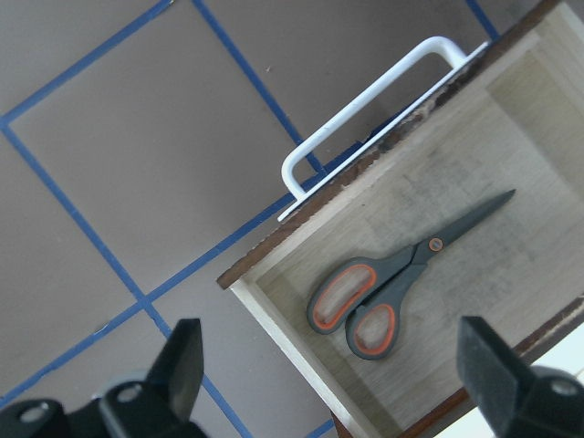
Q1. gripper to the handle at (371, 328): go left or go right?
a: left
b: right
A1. b

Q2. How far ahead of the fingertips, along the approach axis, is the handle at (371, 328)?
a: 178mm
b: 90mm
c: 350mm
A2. a

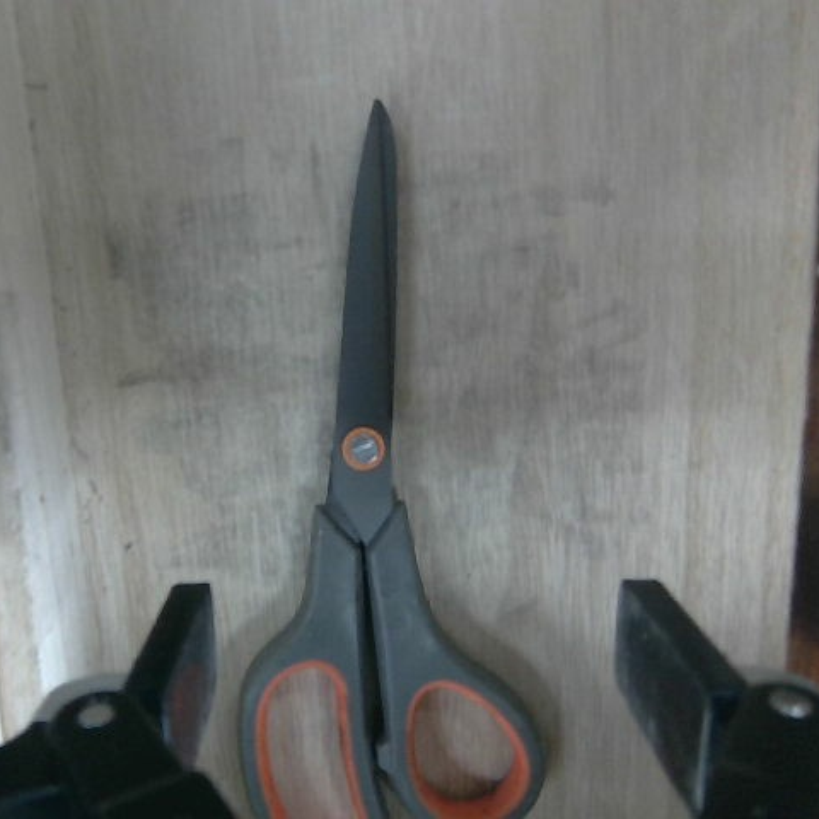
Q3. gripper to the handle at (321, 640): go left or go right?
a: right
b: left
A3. b

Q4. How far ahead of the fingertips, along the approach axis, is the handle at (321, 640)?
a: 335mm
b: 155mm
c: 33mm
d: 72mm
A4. c

